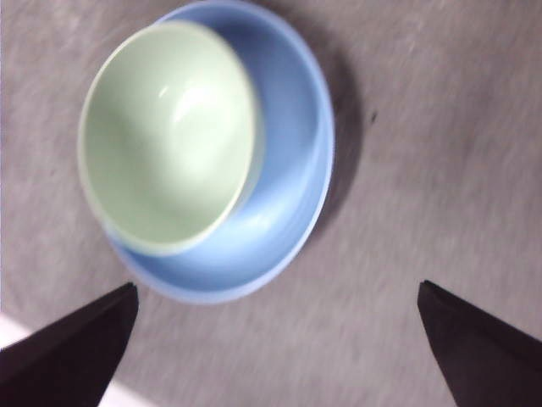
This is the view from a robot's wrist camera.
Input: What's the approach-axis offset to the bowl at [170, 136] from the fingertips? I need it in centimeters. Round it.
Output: ~19cm.
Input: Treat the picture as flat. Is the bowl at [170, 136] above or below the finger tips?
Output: Above.
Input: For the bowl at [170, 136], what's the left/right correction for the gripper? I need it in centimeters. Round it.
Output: Left 8cm.
